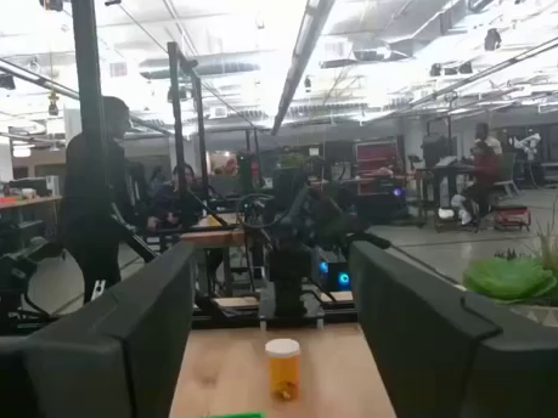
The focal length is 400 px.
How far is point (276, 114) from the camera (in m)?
5.105
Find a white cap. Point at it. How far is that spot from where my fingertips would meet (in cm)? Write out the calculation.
Where the fingertips would meet: at (279, 267), depth ≈ 10.9 cm
White cap: at (282, 349), depth ≈ 51.4 cm
Ahead = object depth - fingertip depth = 51.4 - 10.9 = 40.5 cm
Right of the fingertips ≈ 4.3 cm
Down from the fingertips ≈ 17.6 cm
Total distance = √(ahead² + right² + down²) = √(40.5² + 4.3² + 17.6²) = 44.4 cm
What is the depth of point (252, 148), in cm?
509.7
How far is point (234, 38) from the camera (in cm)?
442.3
